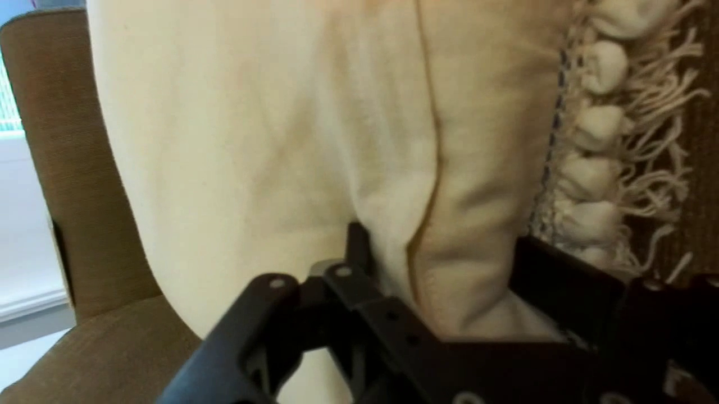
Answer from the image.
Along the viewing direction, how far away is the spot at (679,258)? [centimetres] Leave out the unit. 14.2
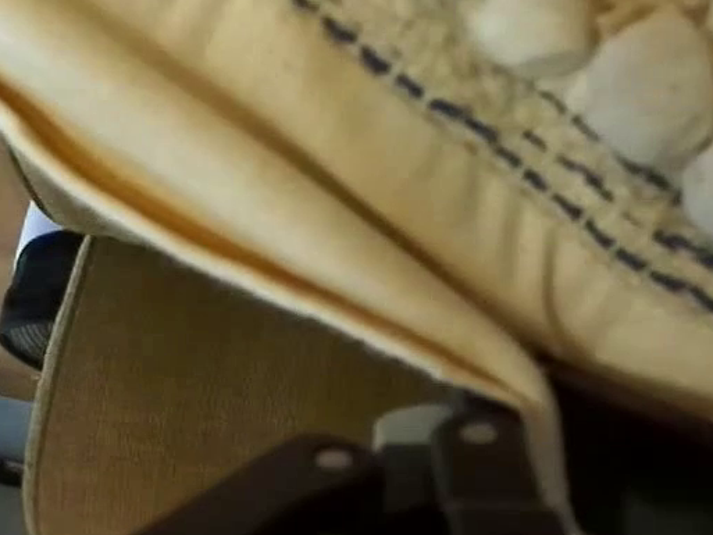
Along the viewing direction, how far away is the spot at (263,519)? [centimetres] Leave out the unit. 10.7
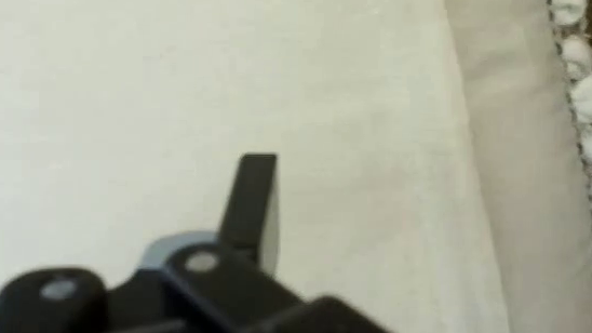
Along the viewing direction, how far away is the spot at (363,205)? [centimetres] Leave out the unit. 26.9
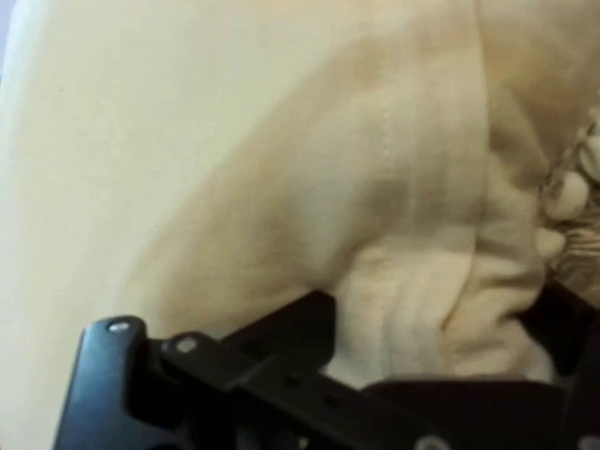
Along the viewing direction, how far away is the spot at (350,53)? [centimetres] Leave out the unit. 10.6
